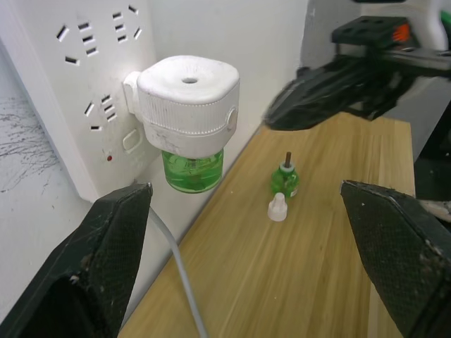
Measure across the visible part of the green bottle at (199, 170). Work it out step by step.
Physical size ~ 4.2 cm
Edge pixels: (165, 172), (222, 170)
Apparent size = sqrt((222 - 165)**2 + (172 - 170)**2) = 57 px
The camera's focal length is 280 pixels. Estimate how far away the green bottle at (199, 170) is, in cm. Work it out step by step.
Depth = focal length * physical size / apparent size = 280 * 4.2 / 57 = 20.6 cm
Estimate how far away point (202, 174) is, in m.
0.20
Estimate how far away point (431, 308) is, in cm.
6.1
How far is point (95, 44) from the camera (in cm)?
15.5
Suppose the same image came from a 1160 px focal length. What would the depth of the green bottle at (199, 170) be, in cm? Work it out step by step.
Depth = focal length * physical size / apparent size = 1160 * 4.2 / 57 = 85.5 cm
